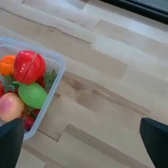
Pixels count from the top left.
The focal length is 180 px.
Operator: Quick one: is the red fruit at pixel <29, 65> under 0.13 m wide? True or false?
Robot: true
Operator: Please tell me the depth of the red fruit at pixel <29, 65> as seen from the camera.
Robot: 30.8 cm
